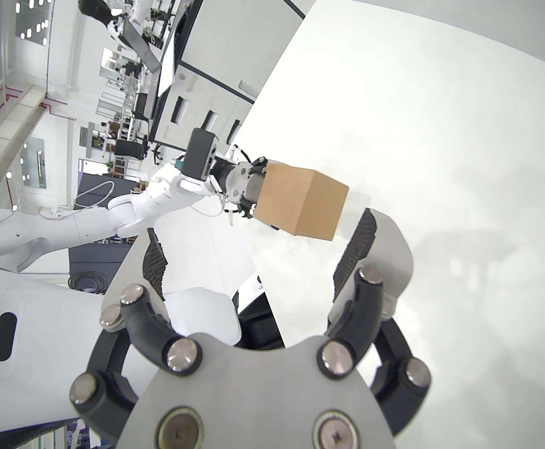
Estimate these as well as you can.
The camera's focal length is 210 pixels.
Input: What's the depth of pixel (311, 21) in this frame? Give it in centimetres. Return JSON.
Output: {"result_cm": 50.4}
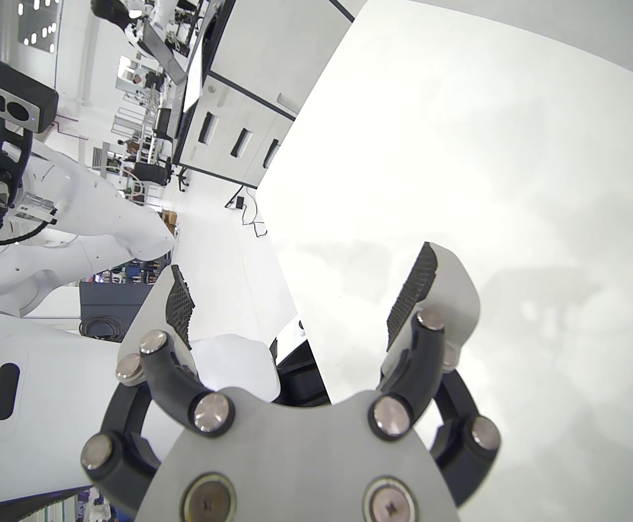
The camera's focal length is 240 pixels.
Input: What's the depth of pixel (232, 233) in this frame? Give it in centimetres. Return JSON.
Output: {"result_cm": 256.9}
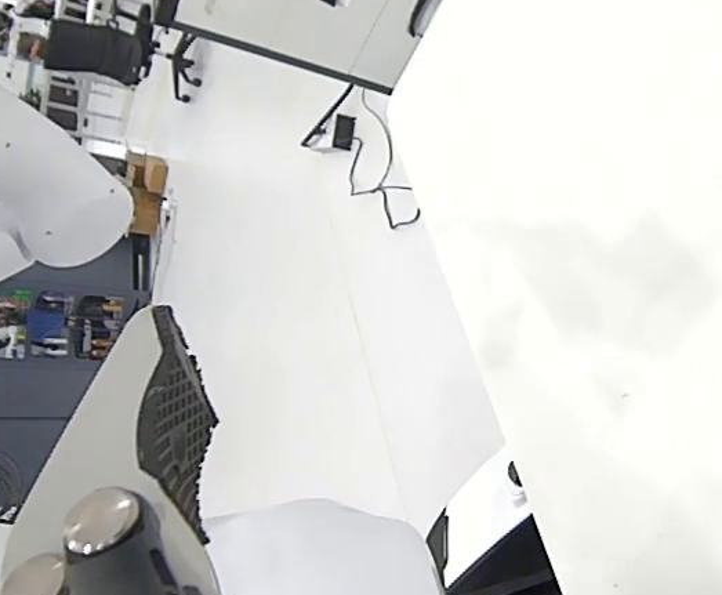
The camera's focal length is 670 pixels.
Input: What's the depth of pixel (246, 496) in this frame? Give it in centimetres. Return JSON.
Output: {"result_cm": 309.5}
